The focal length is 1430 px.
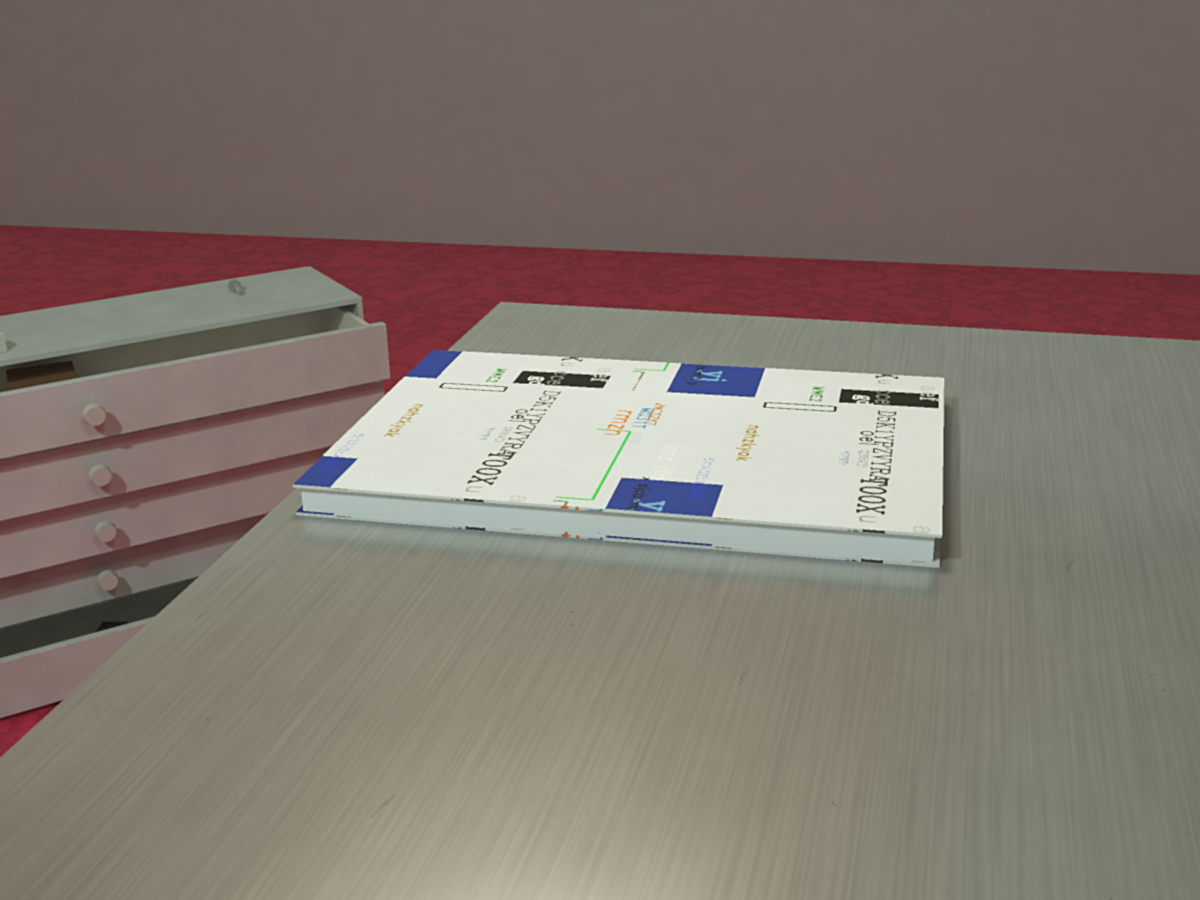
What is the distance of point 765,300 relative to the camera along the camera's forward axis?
357.3 cm

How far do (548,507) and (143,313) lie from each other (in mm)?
1670

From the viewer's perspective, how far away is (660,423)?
0.501m

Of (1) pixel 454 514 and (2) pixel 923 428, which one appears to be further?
(2) pixel 923 428

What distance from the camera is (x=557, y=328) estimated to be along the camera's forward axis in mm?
640

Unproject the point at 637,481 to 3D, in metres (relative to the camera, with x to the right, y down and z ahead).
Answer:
(0.012, 0.010, 0.454)

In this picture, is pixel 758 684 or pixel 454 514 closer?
pixel 758 684

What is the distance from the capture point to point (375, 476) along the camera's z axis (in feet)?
1.516

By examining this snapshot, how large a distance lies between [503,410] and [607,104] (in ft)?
11.539

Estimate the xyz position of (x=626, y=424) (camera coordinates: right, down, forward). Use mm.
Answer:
(9, -9, 500)

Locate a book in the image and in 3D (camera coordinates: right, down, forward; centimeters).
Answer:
(649, 456), at (1.6, 0.2, 47.3)

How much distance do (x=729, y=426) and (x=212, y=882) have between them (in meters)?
0.256

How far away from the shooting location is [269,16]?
4.038 m

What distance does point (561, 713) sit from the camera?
1.152 ft

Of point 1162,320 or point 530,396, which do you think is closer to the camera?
point 530,396

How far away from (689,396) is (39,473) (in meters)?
1.461

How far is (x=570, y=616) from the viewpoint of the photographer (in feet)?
1.300

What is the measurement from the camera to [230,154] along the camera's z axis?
4.225 m
